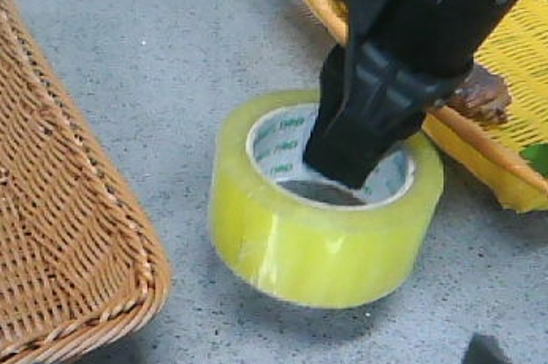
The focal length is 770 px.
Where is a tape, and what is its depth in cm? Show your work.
Location: (314, 242)
Endpoints: (214, 164), (420, 242)
Span in pixels = sqrt((420 - 214)**2 + (242 - 164)**2) = 220 px
Real span ~ 10.2 cm
Depth = focal length * real span / span in pixels = 770 * 10.2 / 220 = 35.7 cm
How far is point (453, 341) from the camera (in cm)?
42.2
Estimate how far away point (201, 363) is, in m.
0.393
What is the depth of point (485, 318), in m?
0.435
